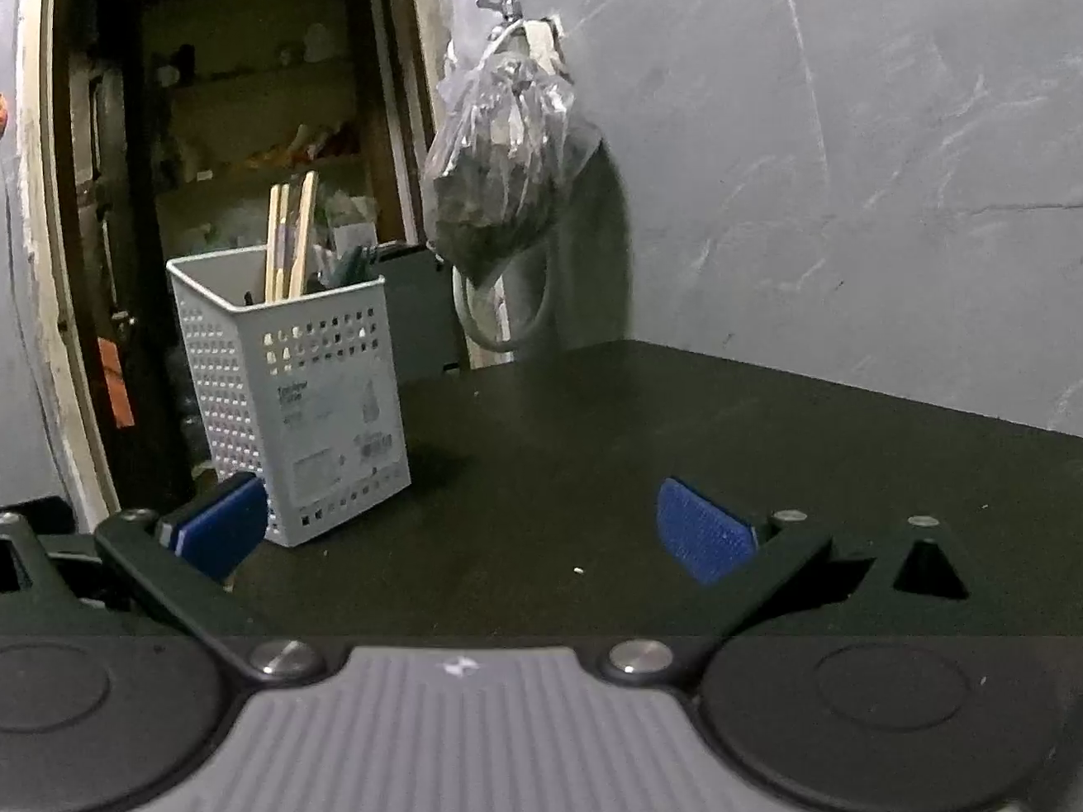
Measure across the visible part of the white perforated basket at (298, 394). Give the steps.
Actual size ≈ 12.8 cm
Opposite edges: (199, 411), (394, 364)
Size in the image = √((394 - 199)² + (411 - 364)²) = 201 px
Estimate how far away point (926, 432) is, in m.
0.320
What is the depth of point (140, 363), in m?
1.583
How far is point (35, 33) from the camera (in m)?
0.791
